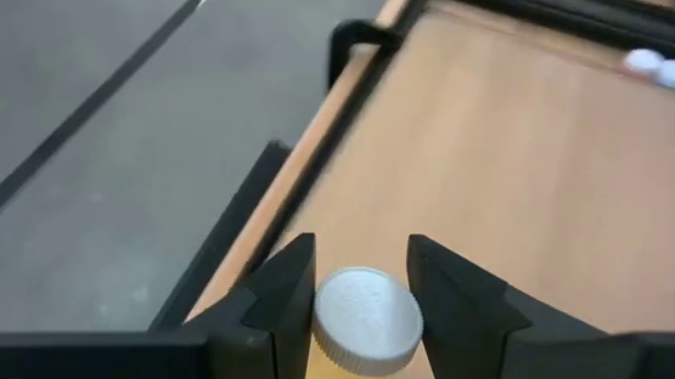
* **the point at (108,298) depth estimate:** 110.7 cm.
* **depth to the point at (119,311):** 109.0 cm.
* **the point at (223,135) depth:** 139.3 cm.
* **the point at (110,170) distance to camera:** 130.7 cm.
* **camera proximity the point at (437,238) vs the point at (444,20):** The point at (437,238).
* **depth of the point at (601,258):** 17.6 cm.
